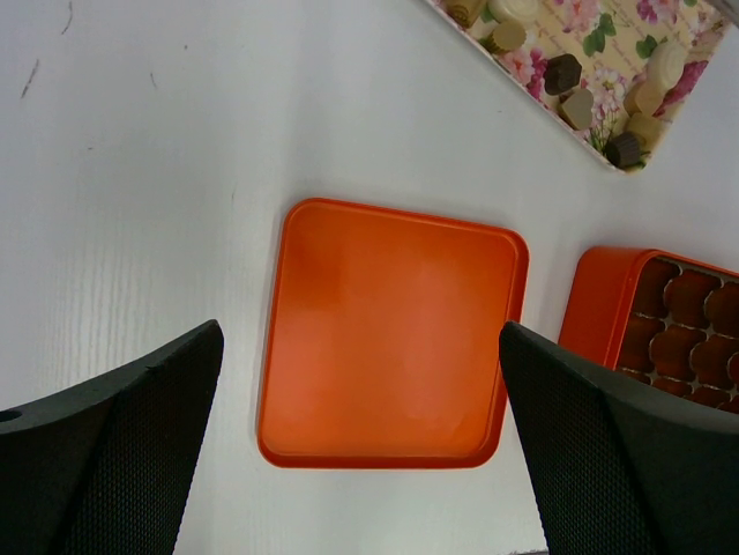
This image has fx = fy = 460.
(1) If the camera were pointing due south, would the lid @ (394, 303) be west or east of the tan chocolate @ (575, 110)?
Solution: east
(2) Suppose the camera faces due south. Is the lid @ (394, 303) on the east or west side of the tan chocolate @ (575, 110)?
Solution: east
